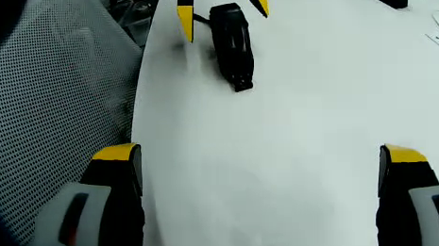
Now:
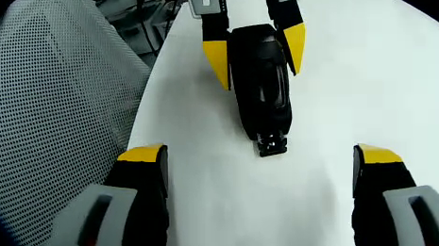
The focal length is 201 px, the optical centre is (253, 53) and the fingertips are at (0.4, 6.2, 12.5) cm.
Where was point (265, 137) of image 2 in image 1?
[237, 77]
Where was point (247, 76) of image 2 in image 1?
[223, 34]
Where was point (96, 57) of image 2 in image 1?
[101, 42]
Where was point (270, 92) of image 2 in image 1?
[238, 42]
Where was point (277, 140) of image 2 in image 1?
[245, 78]
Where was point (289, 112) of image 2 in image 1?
[252, 57]
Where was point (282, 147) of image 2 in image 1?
[250, 83]
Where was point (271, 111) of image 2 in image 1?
[240, 55]
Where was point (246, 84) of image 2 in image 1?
[222, 38]
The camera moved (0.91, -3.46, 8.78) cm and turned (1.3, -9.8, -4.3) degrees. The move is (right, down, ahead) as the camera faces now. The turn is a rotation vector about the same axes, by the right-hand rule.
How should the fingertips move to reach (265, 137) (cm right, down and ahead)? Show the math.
Same point in image 1: (237, 77)
Lens distortion: too large to triangulate
Estimated depth ≈ 15.8 cm
Right of the camera ≈ 1.0 cm
Down from the camera ≈ 7.1 cm
Offset = (right, down, depth) − fingertips = (1.0, 7.1, 15.8) − (0.4, 6.2, 12.5) = (0.6, 0.9, 3.3) cm
Would closing now pinch that exact spot? no
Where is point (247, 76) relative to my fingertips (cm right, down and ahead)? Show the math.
Same point in image 1: (223, 34)
Lens distortion: small
Corrected for the turn = (223, 34) rotated by (-1.3, 9.8, 4.3) degrees = (259, 38)
Shift in y = 38 − 76 = -38 px
Pixels from centre = 38 − 53 = -15 px
Depth = (focal length × move down − pixels from centre × move ahead) ÷ shift = (201 × (-3.46) − (-15) × 8.78) ÷ (-38) = (-695.46 − (-131.7)) ÷ (-38) = -563.76 ÷ (-38) = 14.8 cm
Right of the camera = (x − centre x) × depth ÷ focal length = (247 − 253) × 14.8 ÷ 201 = -0.4 cm
Down from the camera = (y − centre y) × depth ÷ focal length = (76 − 53) × 14.8 ÷ 201 = 1.7 cm
Offset = (right, down, depth) − fingertips = (-0.4, 1.7, 14.8) − (0.4, 6.2, 12.5) = (-0.8, -4.5, 2.3) cm
Would closing now pinch that exact spot? no
